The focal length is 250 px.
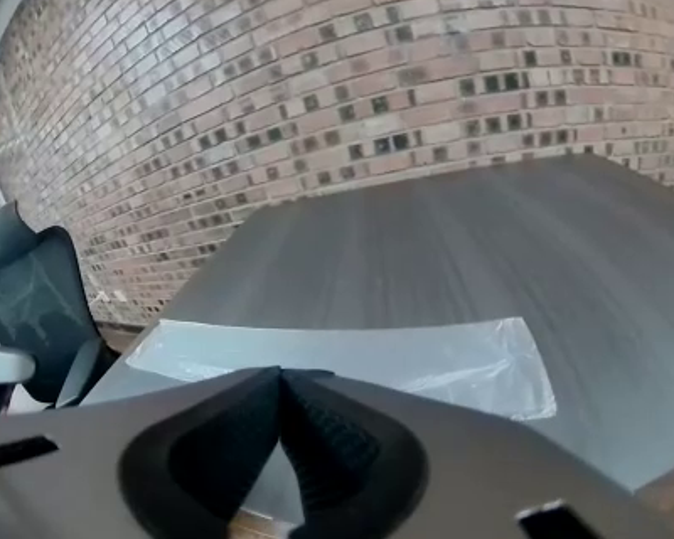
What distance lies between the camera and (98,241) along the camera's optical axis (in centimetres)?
107.3

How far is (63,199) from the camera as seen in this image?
0.928 meters

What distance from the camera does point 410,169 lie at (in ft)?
2.468

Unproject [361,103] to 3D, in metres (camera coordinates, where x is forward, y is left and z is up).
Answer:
(0.653, -0.089, 0.474)

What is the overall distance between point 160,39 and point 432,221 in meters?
1.026

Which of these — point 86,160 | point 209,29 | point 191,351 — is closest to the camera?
point 191,351

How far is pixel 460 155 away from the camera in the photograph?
714 millimetres

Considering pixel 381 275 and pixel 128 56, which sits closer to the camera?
pixel 381 275

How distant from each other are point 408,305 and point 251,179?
709mm

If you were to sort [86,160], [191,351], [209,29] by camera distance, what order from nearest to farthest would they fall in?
[191,351] → [209,29] → [86,160]

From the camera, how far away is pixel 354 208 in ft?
2.156

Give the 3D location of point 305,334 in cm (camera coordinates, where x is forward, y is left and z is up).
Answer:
(33.1, 3.9, -8.6)

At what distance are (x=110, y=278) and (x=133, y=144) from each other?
3.322 ft

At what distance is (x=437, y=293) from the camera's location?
1.131 feet

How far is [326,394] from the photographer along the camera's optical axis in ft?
0.253

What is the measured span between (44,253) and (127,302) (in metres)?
1.067

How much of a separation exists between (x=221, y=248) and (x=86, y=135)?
3.285 feet

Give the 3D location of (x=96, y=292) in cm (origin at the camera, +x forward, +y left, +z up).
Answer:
(135.2, 173.8, -22.1)

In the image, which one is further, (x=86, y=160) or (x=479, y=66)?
(x=86, y=160)

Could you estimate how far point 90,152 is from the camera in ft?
2.500

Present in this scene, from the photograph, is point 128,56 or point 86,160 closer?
point 128,56

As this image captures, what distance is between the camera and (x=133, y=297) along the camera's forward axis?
129.6 cm

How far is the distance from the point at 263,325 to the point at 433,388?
23.4 cm
